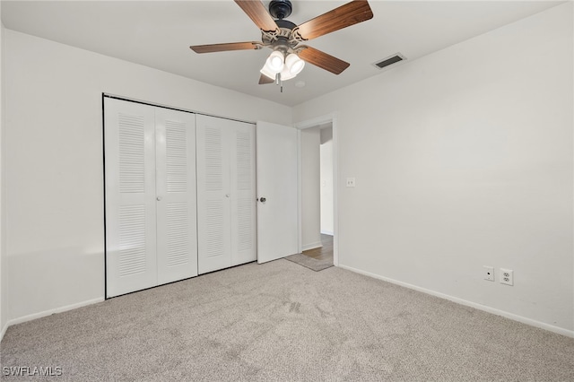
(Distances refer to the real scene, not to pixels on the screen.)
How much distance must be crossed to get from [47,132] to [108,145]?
0.43 m

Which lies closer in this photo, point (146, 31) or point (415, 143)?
point (146, 31)

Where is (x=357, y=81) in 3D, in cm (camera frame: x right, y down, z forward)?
(86, -133, 308)

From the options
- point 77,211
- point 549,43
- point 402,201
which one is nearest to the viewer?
point 549,43

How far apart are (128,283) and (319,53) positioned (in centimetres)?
277

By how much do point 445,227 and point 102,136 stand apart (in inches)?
133

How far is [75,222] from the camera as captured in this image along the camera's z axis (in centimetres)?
227

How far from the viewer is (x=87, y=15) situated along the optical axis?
1.87 meters

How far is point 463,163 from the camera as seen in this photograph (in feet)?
7.42

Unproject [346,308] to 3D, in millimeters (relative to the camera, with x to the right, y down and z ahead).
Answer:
(523, 1026, 2221)

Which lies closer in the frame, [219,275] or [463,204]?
[463,204]

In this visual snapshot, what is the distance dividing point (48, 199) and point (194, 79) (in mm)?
1868

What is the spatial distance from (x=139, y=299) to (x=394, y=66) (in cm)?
350

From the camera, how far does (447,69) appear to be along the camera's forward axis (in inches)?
92.1

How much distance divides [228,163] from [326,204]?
3.07m

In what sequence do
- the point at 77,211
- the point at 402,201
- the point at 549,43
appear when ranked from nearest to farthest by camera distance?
the point at 549,43, the point at 77,211, the point at 402,201

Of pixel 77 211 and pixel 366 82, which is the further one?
pixel 366 82

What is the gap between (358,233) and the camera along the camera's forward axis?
313 centimetres

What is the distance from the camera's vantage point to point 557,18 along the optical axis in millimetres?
1820

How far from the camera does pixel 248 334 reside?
1.83m

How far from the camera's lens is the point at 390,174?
2.80 meters

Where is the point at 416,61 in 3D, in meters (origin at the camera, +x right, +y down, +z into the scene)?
(1.31, -1.31, 2.55)

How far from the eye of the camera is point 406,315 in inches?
82.4
